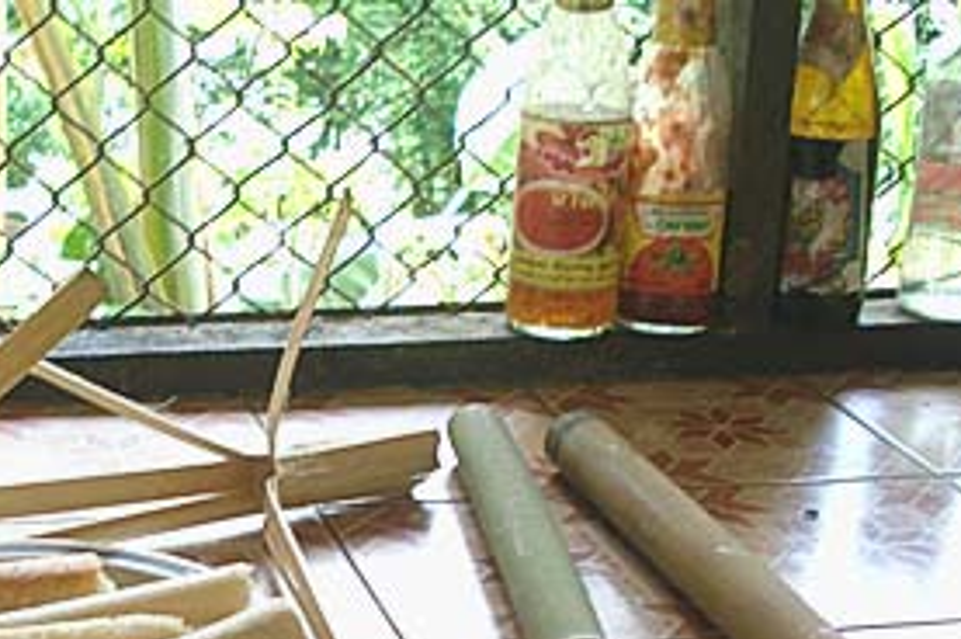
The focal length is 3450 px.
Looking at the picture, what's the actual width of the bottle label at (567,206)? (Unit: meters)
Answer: approx. 0.06 m
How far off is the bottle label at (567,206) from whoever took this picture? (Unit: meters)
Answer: approx. 1.92 m
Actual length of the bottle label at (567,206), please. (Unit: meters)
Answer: approx. 0.09 m
